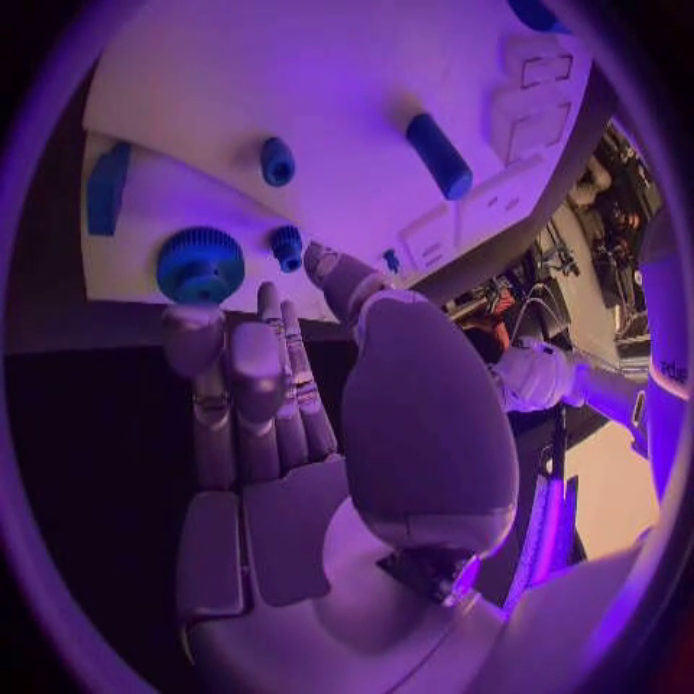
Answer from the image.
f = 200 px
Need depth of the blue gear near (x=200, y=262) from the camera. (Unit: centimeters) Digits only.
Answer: 9.7
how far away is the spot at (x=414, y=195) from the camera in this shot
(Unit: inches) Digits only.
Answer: 5.0
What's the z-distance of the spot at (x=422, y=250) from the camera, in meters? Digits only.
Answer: 0.209
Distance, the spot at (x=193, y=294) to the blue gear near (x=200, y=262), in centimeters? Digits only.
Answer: 2.0
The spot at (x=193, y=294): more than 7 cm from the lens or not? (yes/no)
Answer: yes
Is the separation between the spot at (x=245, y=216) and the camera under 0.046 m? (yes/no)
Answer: no
